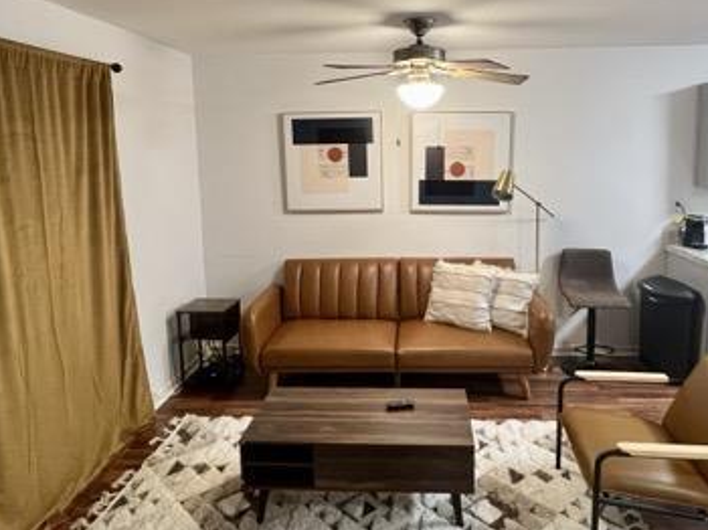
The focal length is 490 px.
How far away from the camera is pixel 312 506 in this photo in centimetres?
244

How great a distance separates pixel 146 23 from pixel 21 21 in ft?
2.31

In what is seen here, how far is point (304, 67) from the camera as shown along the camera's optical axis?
12.5ft

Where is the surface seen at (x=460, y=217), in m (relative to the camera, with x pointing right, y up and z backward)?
(0.89, 0.41, -3.90)

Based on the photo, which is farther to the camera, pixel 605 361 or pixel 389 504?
pixel 605 361

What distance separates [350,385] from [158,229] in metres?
1.76

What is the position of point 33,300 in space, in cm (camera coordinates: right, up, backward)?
(-141, -13, -236)

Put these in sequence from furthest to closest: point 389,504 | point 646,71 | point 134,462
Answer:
point 646,71 > point 134,462 > point 389,504

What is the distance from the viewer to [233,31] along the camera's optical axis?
3038 millimetres

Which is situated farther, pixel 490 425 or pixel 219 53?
pixel 219 53

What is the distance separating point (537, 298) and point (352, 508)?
6.01 feet

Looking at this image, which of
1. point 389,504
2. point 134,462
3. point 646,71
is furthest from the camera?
point 646,71

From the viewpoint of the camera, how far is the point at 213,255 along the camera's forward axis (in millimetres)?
4273

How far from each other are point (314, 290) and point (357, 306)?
0.36 meters

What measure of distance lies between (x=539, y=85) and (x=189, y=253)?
307 cm

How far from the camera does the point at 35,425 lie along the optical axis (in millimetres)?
2363

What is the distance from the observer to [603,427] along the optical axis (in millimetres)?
2220

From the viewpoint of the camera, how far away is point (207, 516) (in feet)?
7.97

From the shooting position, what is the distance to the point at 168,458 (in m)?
2.91

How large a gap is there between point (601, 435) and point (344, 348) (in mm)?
1664

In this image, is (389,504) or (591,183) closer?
(389,504)

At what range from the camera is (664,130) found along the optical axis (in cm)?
351

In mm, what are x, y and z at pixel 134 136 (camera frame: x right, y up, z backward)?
(-1401, 859, -3256)
